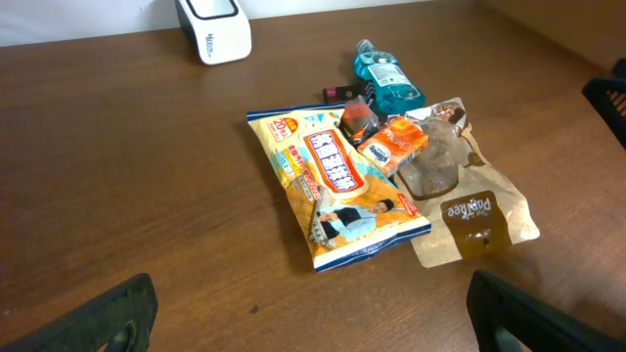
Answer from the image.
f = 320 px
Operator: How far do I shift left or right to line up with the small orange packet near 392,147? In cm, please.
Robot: Close to 9.8 cm to the right.
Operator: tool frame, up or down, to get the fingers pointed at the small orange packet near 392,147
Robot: Go down.
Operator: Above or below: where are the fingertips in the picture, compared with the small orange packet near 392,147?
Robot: The fingertips appear below the small orange packet near 392,147 in the picture.
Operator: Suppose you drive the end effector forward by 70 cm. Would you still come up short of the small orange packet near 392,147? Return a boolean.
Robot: false
